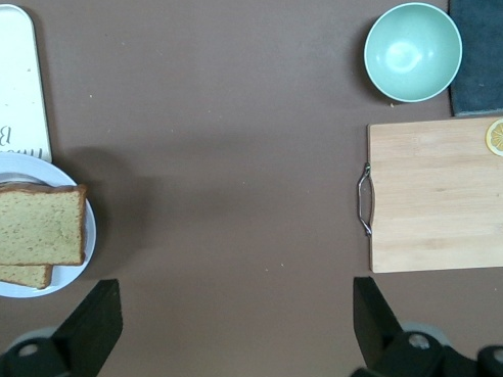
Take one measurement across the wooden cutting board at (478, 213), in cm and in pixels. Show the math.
Actual size ≈ 23.6 cm
Endpoints: (473, 119), (481, 267)
Apparent size = sqrt((481 - 473)^2 + (267 - 119)^2) = 148 px
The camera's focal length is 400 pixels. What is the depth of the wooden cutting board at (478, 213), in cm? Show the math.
Depth = focal length * actual size / apparent size = 400 * 23.6 / 148 = 63.8 cm
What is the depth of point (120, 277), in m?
0.64
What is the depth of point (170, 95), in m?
0.60
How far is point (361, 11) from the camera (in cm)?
58.1
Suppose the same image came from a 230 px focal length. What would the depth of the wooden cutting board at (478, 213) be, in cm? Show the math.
Depth = focal length * actual size / apparent size = 230 * 23.6 / 148 = 36.7 cm
